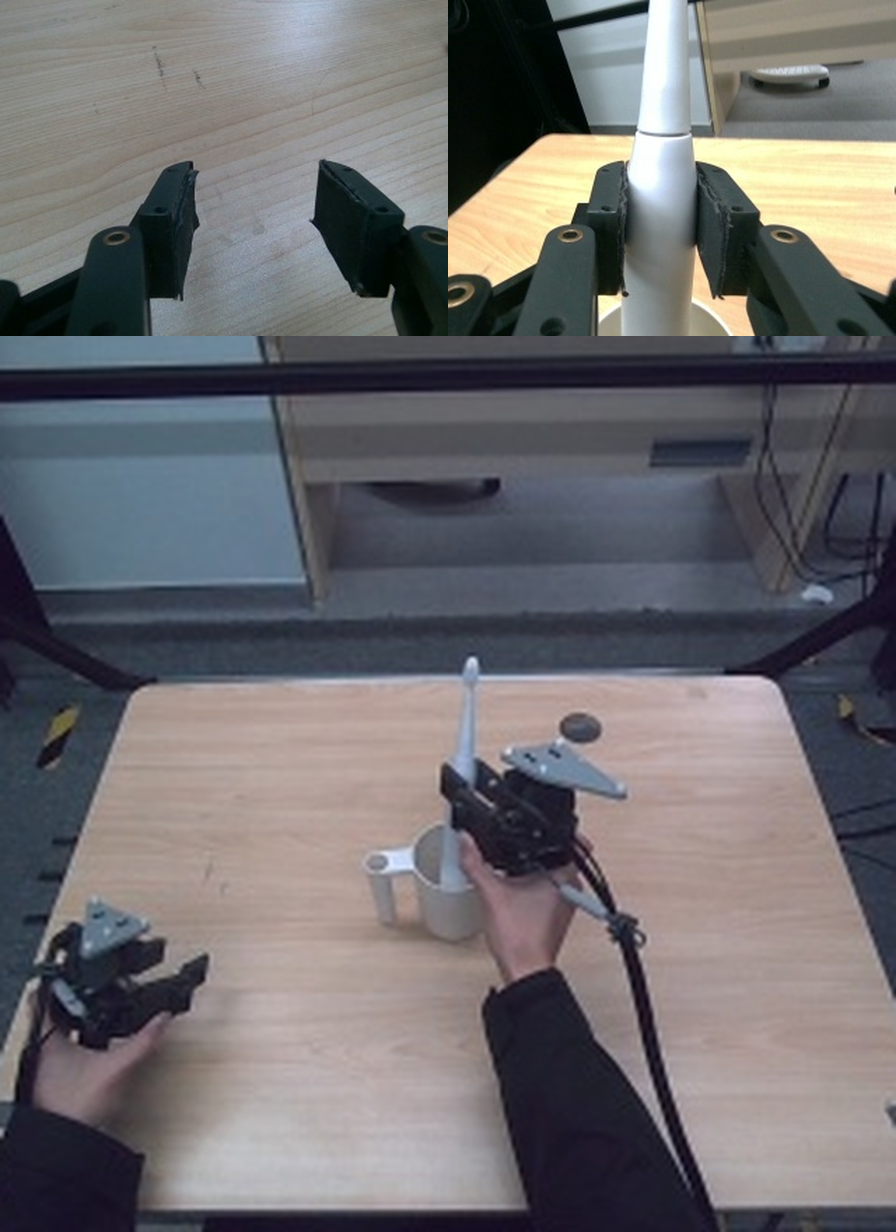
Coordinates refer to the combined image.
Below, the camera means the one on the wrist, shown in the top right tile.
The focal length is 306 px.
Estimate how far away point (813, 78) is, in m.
1.550
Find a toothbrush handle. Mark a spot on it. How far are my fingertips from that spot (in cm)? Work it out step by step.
Where the fingertips would meet: pixel (656, 185), depth ≈ 11.2 cm
Toothbrush handle: pixel (661, 195), depth ≈ 8.8 cm
Forward = object depth - fingertip depth = 8.8 - 11.2 = -2.4 cm
Right of the fingertips ≈ 0.0 cm
Down from the fingertips ≈ 0.1 cm
Total distance = √(forward² + right² + down²) = √((-2.4)² + 0.0² + 0.1²) = 2.4 cm
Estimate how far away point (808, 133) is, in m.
1.319
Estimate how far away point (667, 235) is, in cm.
9.0
